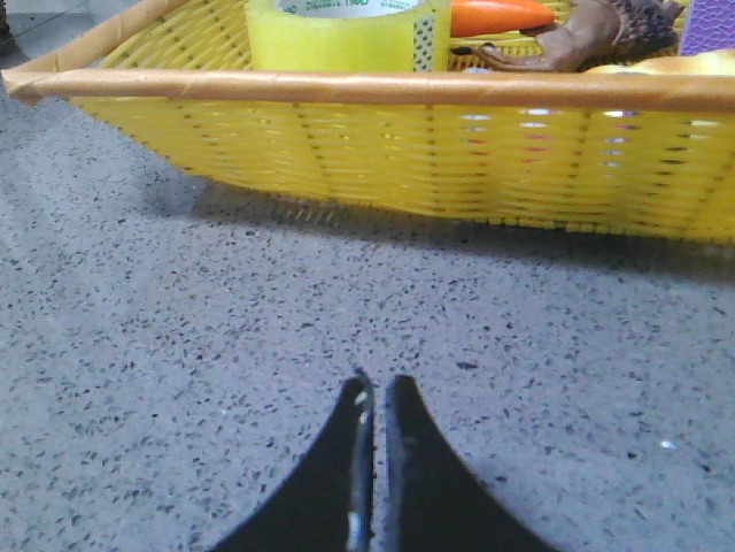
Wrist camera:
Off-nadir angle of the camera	50 deg
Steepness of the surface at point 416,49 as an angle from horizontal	87 deg
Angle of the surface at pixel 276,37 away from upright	14 deg
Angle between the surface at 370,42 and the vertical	12 deg
